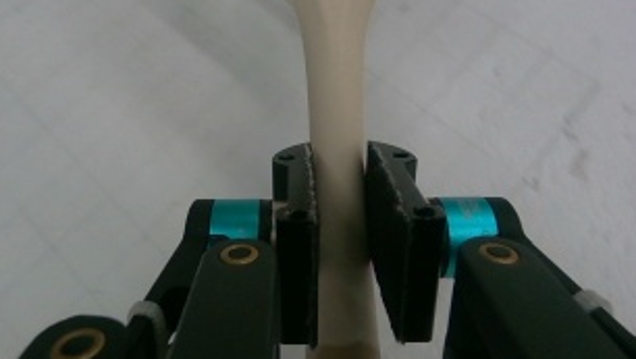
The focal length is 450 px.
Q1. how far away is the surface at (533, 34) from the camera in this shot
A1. 0.168 m or so.

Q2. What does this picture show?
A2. A black robotic gripper with teal accents has its two jaws closed around a long, pale beige object above a light grey surface.

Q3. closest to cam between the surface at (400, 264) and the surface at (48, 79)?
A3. Closer: the surface at (400, 264)

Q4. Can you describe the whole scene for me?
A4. Two black gripper jaws, joined to dark arms with shiny teal parts and brass-coloured rings, are on either side of a smooth, pale beige object shaped like a handle. The object runs from the top of the view down between the jaws. Behind it is a light grey surface with faint lines and a few darker smudges.

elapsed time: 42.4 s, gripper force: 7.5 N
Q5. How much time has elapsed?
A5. The elapsed time is 42.4 s.

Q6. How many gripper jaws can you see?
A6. There are two gripper jaws.

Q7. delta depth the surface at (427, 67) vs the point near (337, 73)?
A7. by 0.067 m

